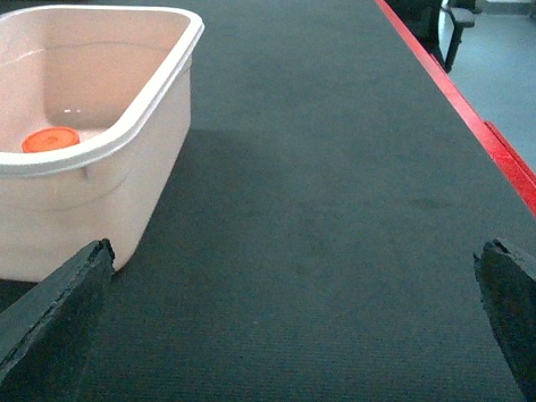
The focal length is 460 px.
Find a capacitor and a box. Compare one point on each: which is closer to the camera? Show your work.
Capacitor: pixel (51, 139), depth ~ 40.2 cm
Box: pixel (152, 84), depth ~ 34.6 cm
Comparison: 34.6 < 40.2
Answer: box
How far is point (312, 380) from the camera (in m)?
0.310
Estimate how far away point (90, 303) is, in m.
0.088
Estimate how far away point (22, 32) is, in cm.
52.5
